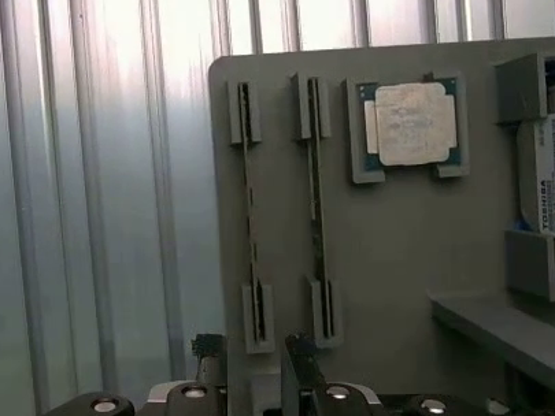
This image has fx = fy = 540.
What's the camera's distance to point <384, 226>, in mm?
Approximately 311mm
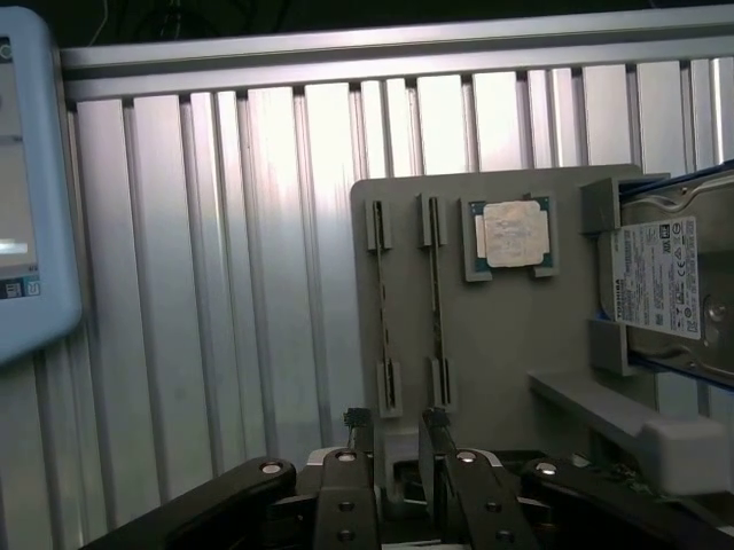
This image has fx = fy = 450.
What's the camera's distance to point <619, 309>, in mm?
Approximately 288mm
